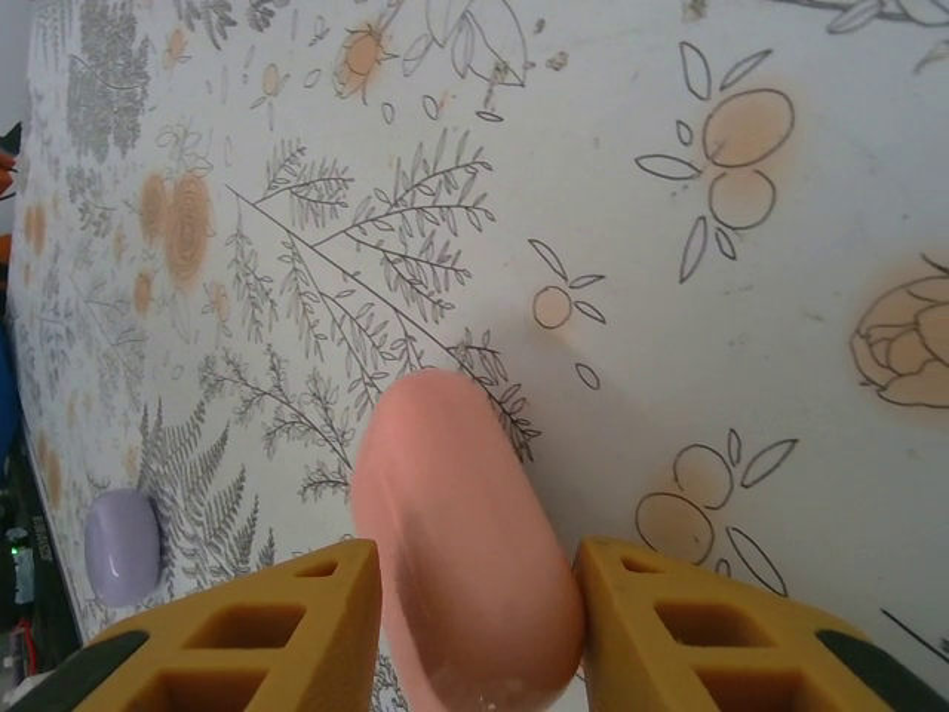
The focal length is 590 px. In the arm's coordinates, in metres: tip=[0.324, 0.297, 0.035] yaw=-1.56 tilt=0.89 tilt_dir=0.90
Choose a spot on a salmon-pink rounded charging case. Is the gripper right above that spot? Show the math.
Salmon-pink rounded charging case: at (461, 551)
Spot straight below the gripper: (479, 567)
Error right in the image ≈ 0.000 m
Error up in the image ≈ 0.003 m
Image right, in the arm's axes = (cos(yaw), sin(yaw)) = (cos(-1.56), sin(-1.56)) = (0.011, -1.000)
Image up, in the arm's axes = (-sin(yaw), cos(yaw)) = (1.000, 0.011)
Move = error right · image right + error up · image up = 0.000 · (0.011, -1.000) + 0.003 · (1.000, 0.011) = (0.003, 0.000) m
New position = tip + move = (0.324, 0.297) + (0.003, 0.000) = (0.327, 0.297) m
Distance to move = √(0.003² + 0.000²) = 0.003 m
Lined up (within 0.02 m)? 0.003 < 0.02, so yes
